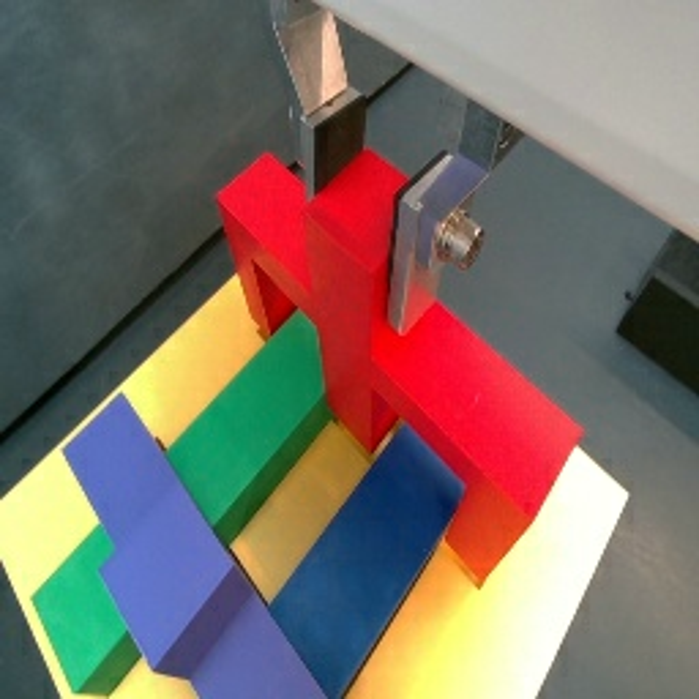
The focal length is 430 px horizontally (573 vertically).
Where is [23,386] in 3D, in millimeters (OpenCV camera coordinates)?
(-216, 17, 288)

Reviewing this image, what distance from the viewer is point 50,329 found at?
29.4 centimetres

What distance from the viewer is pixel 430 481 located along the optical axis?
186mm

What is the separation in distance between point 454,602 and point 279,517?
87 mm

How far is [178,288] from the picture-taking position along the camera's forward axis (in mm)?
339

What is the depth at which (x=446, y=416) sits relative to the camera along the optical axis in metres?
0.148

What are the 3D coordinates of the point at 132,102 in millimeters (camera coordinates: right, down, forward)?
(-153, -138, 311)

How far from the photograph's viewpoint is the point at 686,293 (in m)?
0.269

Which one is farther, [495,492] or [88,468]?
[88,468]

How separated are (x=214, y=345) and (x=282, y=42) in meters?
0.157

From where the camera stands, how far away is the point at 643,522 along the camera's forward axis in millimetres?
258

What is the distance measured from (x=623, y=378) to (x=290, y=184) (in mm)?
254

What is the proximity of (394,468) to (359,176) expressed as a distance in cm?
9.4

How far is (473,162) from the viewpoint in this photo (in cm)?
11.0

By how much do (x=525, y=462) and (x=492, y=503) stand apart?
0.016m

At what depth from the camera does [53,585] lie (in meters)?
0.173

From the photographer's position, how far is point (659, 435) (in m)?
0.281

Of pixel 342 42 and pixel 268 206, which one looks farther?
pixel 342 42

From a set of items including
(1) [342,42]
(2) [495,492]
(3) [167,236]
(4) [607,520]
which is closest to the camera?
(2) [495,492]

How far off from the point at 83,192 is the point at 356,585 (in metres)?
0.276

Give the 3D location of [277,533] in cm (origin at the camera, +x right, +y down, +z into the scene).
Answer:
(-3.1, 6.6, 20.7)

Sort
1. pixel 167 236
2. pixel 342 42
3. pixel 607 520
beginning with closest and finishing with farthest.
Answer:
pixel 607 520, pixel 167 236, pixel 342 42

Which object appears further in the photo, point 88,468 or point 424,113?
point 424,113
